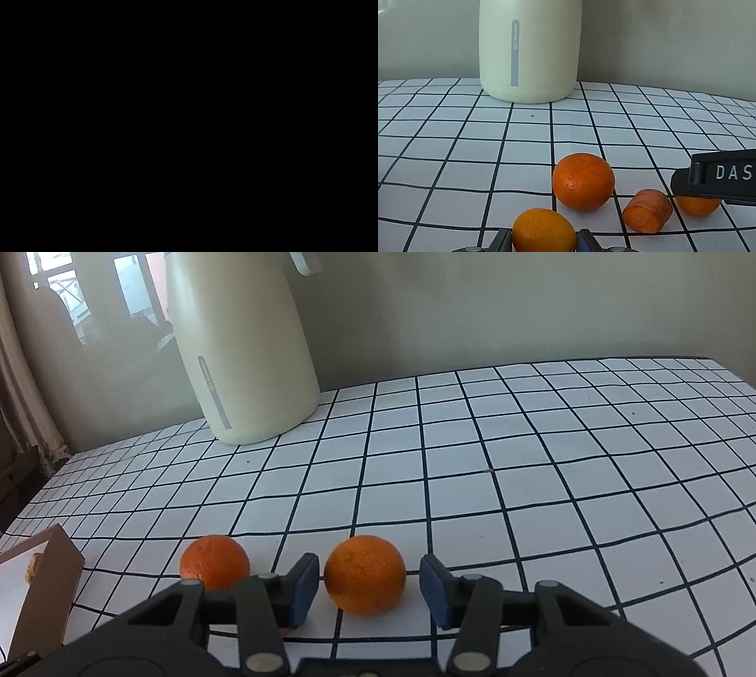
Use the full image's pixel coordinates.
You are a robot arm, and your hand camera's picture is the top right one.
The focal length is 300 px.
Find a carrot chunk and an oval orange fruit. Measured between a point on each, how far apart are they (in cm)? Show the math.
Carrot chunk: at (648, 211), depth ≈ 17.6 cm
Oval orange fruit: at (544, 239), depth ≈ 13.7 cm
Offset in the image plane ≈ 6.5 cm
Depth offset = 17.6 - 13.7 = 3.9 cm
Straight-line distance = √(offset in the image plane² + depth offset²) = √(6.5² + 3.9²) = 7.6 cm
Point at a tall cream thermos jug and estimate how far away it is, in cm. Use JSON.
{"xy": [531, 9], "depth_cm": 30.1}
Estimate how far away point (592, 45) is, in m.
0.450
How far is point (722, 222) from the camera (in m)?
0.199
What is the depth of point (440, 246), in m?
0.174
